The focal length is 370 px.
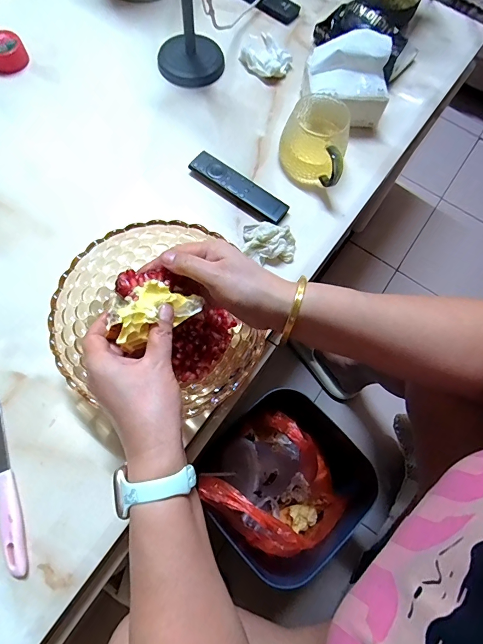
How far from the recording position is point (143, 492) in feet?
0.915

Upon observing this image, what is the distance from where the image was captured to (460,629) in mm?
203

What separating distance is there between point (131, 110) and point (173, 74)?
0.096 metres

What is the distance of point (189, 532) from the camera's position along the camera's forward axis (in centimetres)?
28.2

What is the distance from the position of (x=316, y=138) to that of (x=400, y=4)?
38.2cm

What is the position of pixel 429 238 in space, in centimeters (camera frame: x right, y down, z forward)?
(56.9, -25.4, 113.0)

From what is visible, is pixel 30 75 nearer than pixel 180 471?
No

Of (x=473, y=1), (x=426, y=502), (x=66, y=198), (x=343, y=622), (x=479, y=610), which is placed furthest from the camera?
(x=473, y=1)

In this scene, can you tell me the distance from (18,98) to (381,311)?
640mm

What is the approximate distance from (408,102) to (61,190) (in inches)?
22.40

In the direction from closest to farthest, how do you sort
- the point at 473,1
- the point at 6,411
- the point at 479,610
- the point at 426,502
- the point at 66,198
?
the point at 479,610
the point at 426,502
the point at 6,411
the point at 66,198
the point at 473,1

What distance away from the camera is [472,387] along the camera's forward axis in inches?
13.65

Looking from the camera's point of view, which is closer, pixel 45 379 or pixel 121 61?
pixel 45 379

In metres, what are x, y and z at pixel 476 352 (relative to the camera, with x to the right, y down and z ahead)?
(0.209, 0.027, 0.330)

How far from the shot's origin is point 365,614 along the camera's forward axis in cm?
24.8

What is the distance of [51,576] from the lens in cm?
37.9

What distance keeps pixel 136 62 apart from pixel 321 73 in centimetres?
32.2

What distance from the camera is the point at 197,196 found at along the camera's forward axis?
1.828 ft

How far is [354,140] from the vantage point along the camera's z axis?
59.1cm

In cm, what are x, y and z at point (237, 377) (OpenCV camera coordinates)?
(-0.4, 5.8, 39.5)

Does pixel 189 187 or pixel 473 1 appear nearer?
pixel 189 187

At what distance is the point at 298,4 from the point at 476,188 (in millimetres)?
808

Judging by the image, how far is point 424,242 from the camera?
3.712 ft
